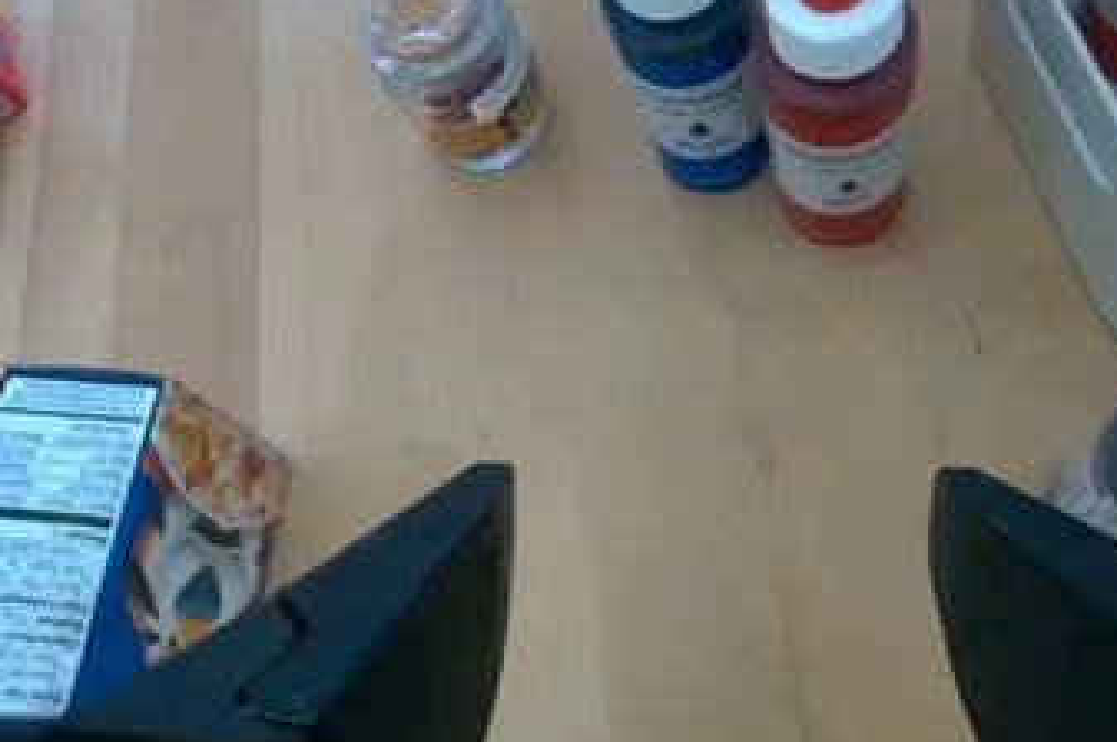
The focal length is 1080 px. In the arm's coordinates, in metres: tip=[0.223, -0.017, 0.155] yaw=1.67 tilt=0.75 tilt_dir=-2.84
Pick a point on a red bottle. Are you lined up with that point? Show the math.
Red bottle: pixel (836, 84)
Where the gripper would land if lowered vertically: (791, 651)
Offset right in the image: about 0.019 m
Offset up in the image: about 0.105 m
Image right, in the arm's axes = (cos(yaw), sin(yaw)) = (cos(1.67), sin(1.67)) = (-0.099, 0.995)
Image up, in the arm's axes = (-sin(yaw), cos(yaw)) = (-0.995, -0.099)
Move = offset right * image right + offset up * image up = 0.019 * (-0.099, 0.995) + 0.105 * (-0.995, -0.099) = (-0.106, 0.009) m
Target = tip + move = (0.223, -0.017) + (-0.106, 0.009) = (0.117, -0.008) m
Length of the move = sqrt((-0.106)^2 + 0.009^2) = 0.106 m
Lined up (within 0.02 m)? 0.106 >= 0.02, so no
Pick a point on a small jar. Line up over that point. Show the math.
Small jar: pixel (459, 61)
Where the gripper would land if lowered vertically: (791, 651)
Offset right in the image: about -0.073 m
Offset up in the image: about 0.144 m
Image right, in the arm's axes = (cos(yaw), sin(yaw)) = (cos(1.67), sin(1.67)) = (-0.099, 0.995)
Image up, in the arm's axes = (-sin(yaw), cos(yaw)) = (-0.995, -0.099)
Move = offset right * image right + offset up * image up = -0.073 * (-0.099, 0.995) + 0.144 * (-0.995, -0.099) = (-0.136, -0.087) m
Target = tip + move = (0.223, -0.017) + (-0.136, -0.087) = (0.087, -0.104) m
Length of the move = sqrt((-0.136)^2 + (-0.087)^2) = 0.161 m
Lined up before moving (within 0.02 m)? 0.161 >= 0.02, so no
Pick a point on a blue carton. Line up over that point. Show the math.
Blue carton: pixel (94, 531)
Where the gripper would land if lowered vertically: (791, 651)
Offset right in the image: about -0.141 m
Offset up in the image: about 0.021 m
Image right, in the arm's axes = (cos(yaw), sin(yaw)) = (cos(1.67), sin(1.67)) = (-0.099, 0.995)
Image up, in the arm's axes = (-sin(yaw), cos(yaw)) = (-0.995, -0.099)
Move = offset right * image right + offset up * image up = -0.141 * (-0.099, 0.995) + 0.021 * (-0.995, -0.099) = (-0.007, -0.142) m
Target = tip + move = (0.223, -0.017) + (-0.007, -0.142) = (0.216, -0.159) m
Length of the move = sqrt((-0.007)^2 + (-0.142)^2) = 0.142 m
Lined up before moving (within 0.02 m)? 0.142 >= 0.02, so no
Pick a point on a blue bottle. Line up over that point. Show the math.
Blue bottle: pixel (681, 34)
Where the gripper would land if lowered vertically: (791, 651)
Offset right in the image: about -0.013 m
Offset up in the image: about 0.124 m
Image right, in the arm's axes = (cos(yaw), sin(yaw)) = (cos(1.67), sin(1.67)) = (-0.099, 0.995)
Image up, in the arm's axes = (-sin(yaw), cos(yaw)) = (-0.995, -0.099)
Move = offset right * image right + offset up * image up = -0.013 * (-0.099, 0.995) + 0.124 * (-0.995, -0.099) = (-0.122, -0.025) m
Target = tip + move = (0.223, -0.017) + (-0.122, -0.025) = (0.101, -0.042) m
Length of the move = sqrt((-0.122)^2 + (-0.025)^2) = 0.125 m
Lined up before moving (within 0.02 m)? 0.125 >= 0.02, so no
